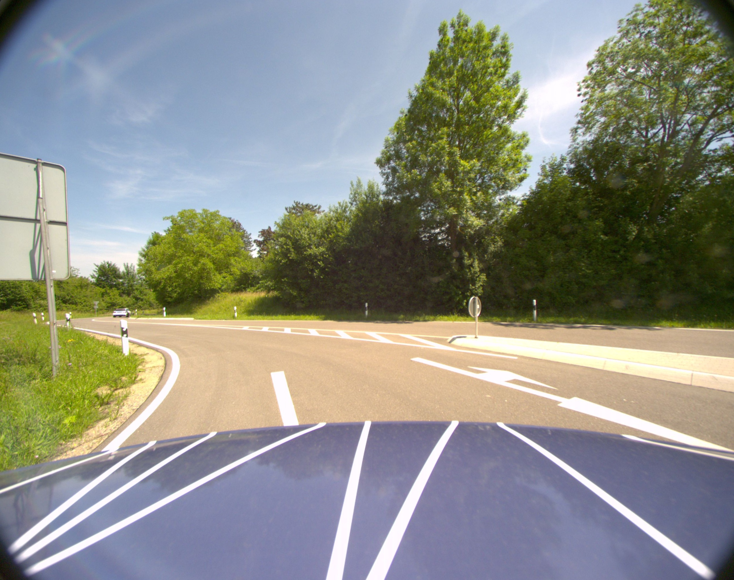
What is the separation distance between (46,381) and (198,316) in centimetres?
1994

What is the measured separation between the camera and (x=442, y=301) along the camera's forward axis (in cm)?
1695

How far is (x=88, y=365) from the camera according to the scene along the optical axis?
19.2ft

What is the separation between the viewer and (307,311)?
853 inches

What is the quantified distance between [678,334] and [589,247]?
19.8 feet

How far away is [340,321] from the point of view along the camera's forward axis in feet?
54.2

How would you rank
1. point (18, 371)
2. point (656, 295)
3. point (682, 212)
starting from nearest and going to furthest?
point (18, 371), point (682, 212), point (656, 295)

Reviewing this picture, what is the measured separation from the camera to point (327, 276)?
2115 centimetres

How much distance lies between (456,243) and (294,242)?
46.2 feet

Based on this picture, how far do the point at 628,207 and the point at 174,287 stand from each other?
153 feet

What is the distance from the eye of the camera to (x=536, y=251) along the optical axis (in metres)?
14.0

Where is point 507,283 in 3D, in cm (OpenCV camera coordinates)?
(827, -56, 1533)

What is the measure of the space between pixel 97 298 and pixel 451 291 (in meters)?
70.7

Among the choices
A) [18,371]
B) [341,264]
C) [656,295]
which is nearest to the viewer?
[18,371]

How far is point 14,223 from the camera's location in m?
5.20

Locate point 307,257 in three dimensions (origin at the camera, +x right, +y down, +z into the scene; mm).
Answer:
(-5053, -2951, 21259)

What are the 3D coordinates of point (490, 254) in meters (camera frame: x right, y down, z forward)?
(7.30, -2.27, 15.40)

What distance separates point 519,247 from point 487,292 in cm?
331

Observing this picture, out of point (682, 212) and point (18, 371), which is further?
point (682, 212)

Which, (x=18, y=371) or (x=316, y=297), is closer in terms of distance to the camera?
(x=18, y=371)

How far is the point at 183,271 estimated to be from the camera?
27142 millimetres

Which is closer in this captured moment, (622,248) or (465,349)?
(465,349)

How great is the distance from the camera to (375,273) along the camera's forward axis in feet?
62.6
